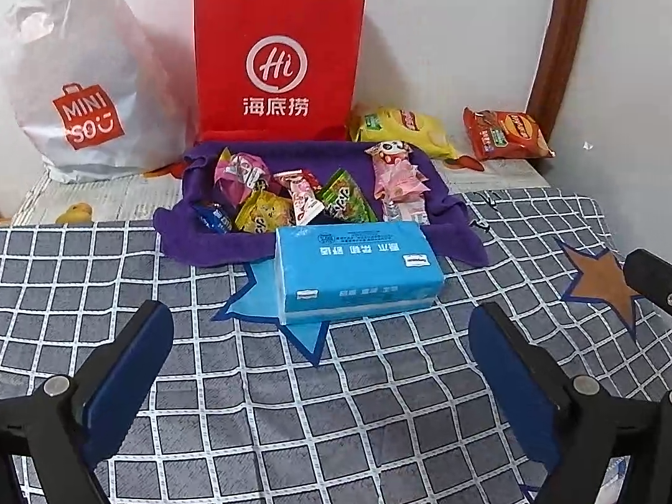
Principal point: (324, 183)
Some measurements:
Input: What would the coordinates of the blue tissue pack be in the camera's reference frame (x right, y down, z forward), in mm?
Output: (34, 71, 341)
